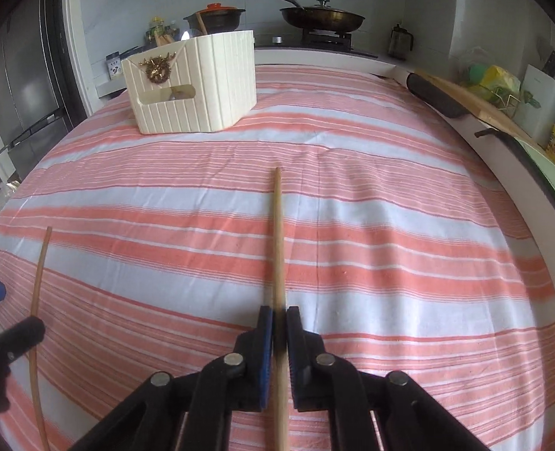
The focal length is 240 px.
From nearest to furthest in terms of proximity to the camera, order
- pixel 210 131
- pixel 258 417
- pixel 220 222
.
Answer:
pixel 258 417 < pixel 220 222 < pixel 210 131

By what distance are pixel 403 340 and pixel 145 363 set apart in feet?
0.48

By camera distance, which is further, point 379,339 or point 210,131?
point 210,131

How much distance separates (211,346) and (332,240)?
10.2 centimetres

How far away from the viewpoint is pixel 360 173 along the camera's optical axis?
209mm

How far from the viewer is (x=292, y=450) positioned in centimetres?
7.2

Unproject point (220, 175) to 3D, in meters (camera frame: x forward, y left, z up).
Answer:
(0.206, 0.051, 0.045)

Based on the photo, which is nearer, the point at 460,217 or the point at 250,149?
the point at 460,217

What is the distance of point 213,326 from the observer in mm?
118

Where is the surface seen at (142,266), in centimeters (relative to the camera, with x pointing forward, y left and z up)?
(14.4, 9.4, -2.6)

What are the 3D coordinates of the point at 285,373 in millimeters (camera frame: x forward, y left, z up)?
(99, -4, -72)

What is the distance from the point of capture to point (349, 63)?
0.55m

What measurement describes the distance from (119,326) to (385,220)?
0.658 ft

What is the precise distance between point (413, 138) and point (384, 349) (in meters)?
0.28

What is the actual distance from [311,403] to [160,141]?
30.3 cm

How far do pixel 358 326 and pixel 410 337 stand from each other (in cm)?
3.3

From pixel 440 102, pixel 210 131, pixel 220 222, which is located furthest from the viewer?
pixel 440 102

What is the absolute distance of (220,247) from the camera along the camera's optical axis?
0.15 meters

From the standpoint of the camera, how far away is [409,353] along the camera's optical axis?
10.2 cm

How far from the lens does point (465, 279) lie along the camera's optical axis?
0.13 m

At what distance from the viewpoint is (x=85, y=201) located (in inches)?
7.80

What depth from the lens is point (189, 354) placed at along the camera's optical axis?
0.11 meters

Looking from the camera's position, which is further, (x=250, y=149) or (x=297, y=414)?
(x=250, y=149)
